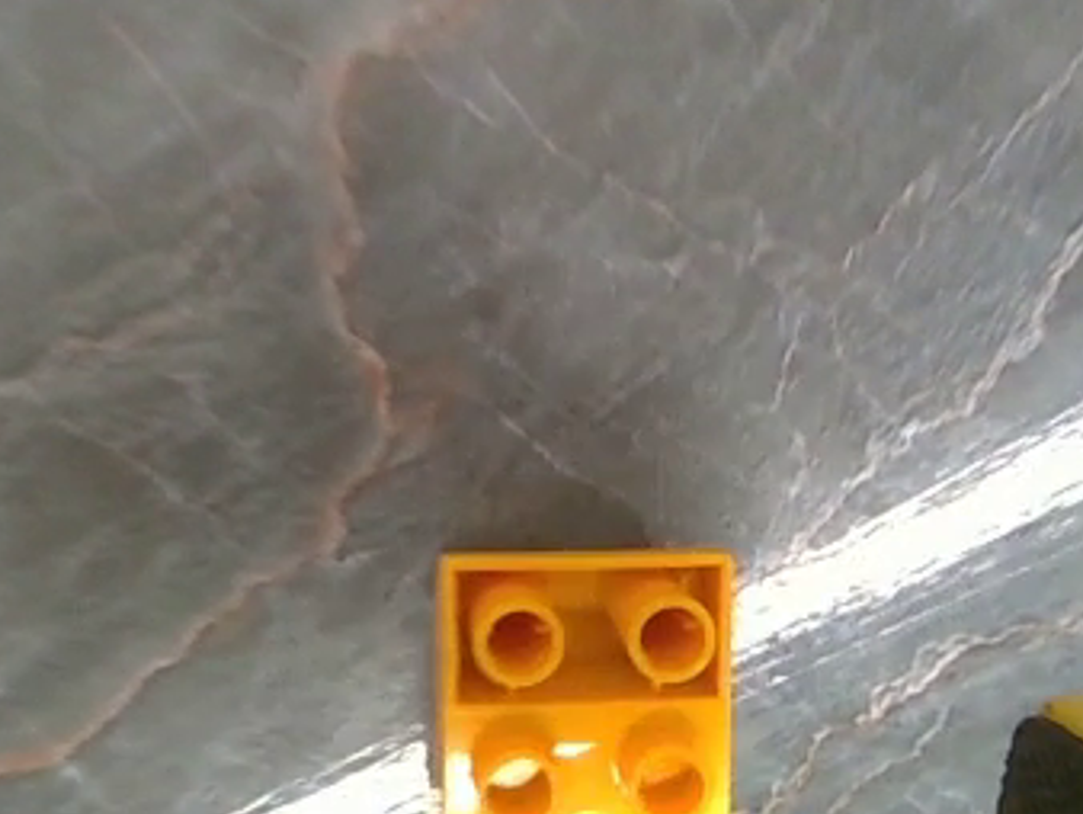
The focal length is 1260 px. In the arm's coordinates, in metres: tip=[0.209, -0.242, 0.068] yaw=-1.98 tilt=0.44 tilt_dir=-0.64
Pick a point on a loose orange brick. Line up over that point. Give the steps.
Loose orange brick: pixel (587, 786)
Spot straight below the gripper: (416, 566)
Gap right in the image ≈ 0.016 m
Gap up in the image ≈ -0.020 m
Image right, in the arm's axes = (cos(yaw), sin(yaw)) = (cos(-1.98), sin(-1.98)) = (-0.398, -0.917)
Image up, in the arm's axes = (-sin(yaw), cos(yaw)) = (0.917, -0.398)
Move = gap right * image right + gap up * image up = 0.016 * (-0.398, -0.917) + (-0.020) * (0.917, -0.398) = (-0.025, -0.007) m
Target = tip + move = (0.209, -0.242) + (-0.025, -0.007) = (0.184, -0.249) m
Length of the move = sqrt((-0.025)^2 + (-0.007)^2) = 0.026 m
Lined up already (within 0.02 m)? 0.026 >= 0.02, so no
